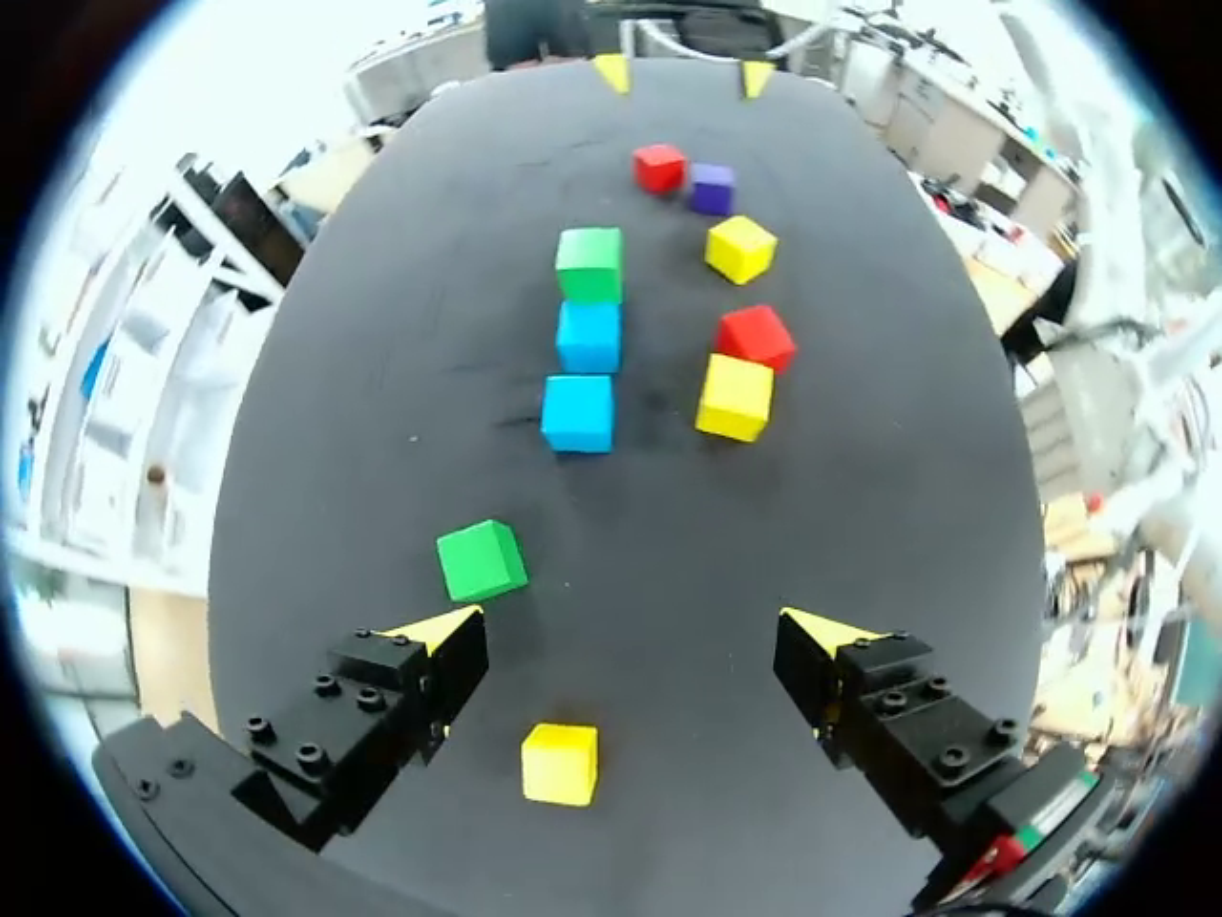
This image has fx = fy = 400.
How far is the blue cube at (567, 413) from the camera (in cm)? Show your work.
Real size ~ 3.3 cm
Edges: (543, 413), (613, 413)
Size in the image = 613 - 543 = 70 px
Distance = focal length * real size / size in the image = 400 * 3.3 / 70 = 18.9 cm
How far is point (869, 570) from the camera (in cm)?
18.6
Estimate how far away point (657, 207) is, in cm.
26.6
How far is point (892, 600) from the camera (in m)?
0.18
